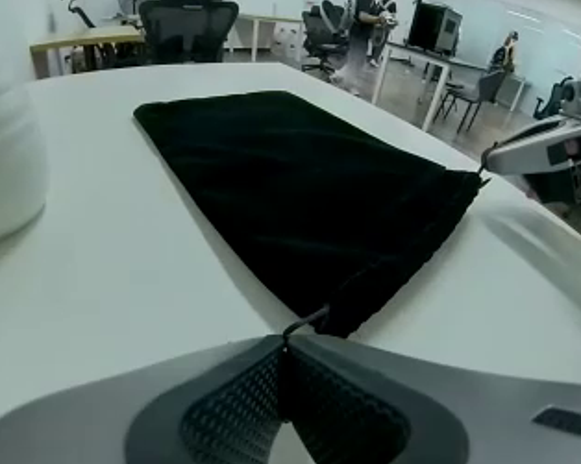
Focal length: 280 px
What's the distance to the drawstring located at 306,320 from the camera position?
14.3 centimeters
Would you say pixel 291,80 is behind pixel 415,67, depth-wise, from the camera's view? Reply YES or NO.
NO
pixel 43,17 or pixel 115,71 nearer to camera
pixel 115,71
